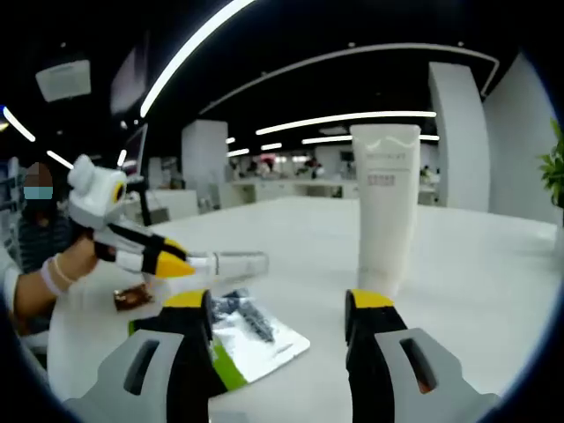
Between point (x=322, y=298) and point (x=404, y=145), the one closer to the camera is point (x=404, y=145).
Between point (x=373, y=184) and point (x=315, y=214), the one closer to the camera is point (x=373, y=184).
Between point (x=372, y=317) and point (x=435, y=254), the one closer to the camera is point (x=372, y=317).
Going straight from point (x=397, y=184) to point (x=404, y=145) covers 3.2 centimeters.
